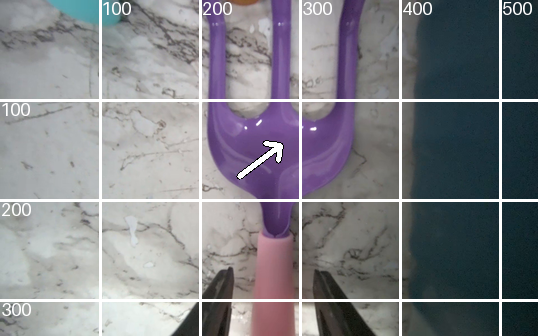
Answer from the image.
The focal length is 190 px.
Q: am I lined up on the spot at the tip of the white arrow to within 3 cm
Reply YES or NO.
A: NO
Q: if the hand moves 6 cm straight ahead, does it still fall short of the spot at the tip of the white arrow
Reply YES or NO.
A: NO
